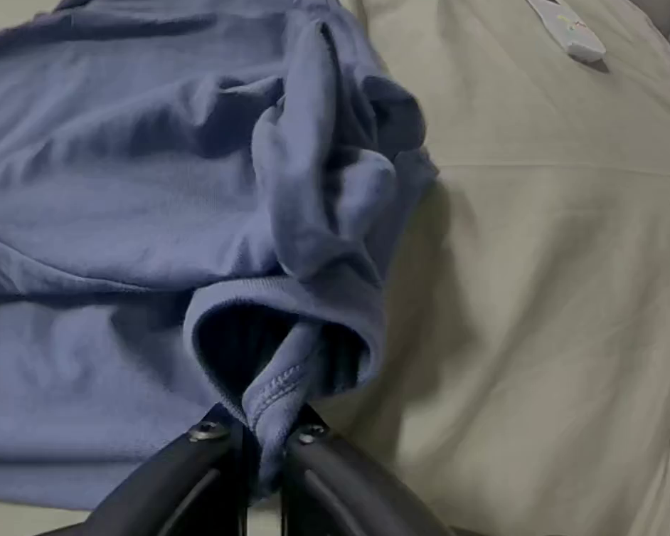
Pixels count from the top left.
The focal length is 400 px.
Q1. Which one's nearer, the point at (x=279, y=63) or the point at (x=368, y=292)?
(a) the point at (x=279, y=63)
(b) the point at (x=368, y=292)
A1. b

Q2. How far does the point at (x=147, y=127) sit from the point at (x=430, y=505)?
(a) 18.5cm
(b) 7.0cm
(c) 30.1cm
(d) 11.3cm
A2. a

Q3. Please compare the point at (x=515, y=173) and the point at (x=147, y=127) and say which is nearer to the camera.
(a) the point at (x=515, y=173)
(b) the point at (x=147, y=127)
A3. b

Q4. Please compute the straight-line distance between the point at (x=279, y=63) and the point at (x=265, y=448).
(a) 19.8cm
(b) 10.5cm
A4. a

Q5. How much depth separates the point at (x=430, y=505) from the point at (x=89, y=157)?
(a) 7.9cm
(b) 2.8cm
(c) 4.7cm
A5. b

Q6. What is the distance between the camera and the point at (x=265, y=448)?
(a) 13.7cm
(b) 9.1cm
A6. b

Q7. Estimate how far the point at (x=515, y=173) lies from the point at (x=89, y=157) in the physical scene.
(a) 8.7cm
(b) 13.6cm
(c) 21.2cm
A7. c

